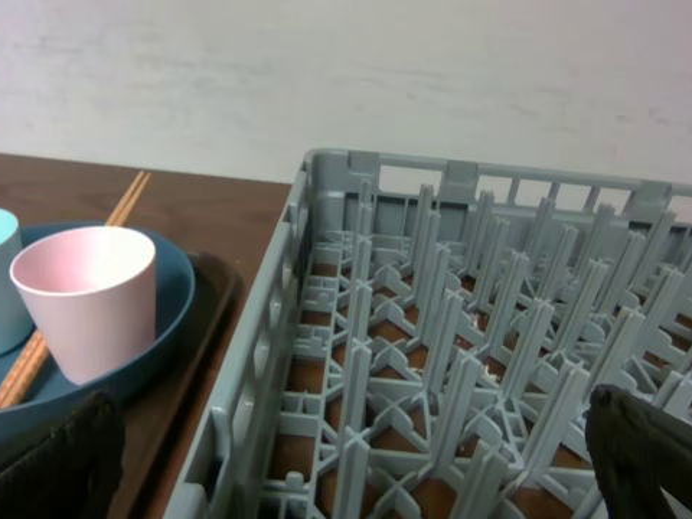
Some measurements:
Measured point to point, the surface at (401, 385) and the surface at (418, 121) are 35.3 centimeters apart.
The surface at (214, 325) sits 36.1 centimeters from the camera.
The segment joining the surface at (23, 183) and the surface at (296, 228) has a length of 41.5 centimeters.
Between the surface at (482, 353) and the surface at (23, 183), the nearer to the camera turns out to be the surface at (482, 353).
